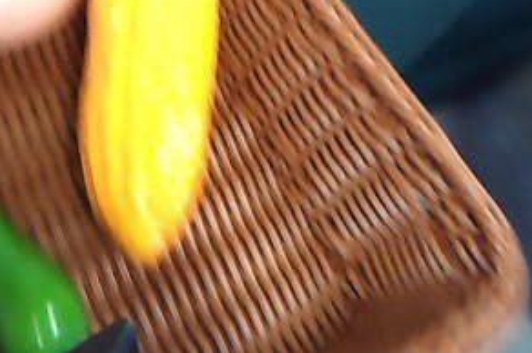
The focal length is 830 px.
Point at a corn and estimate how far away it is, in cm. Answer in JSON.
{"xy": [150, 73], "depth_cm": 28.1}
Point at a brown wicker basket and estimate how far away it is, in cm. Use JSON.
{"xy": [343, 273], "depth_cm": 31.9}
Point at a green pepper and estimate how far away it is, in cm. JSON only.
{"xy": [20, 302], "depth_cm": 24.5}
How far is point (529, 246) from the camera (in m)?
0.364
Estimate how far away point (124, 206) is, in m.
0.268
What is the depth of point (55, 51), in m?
0.326
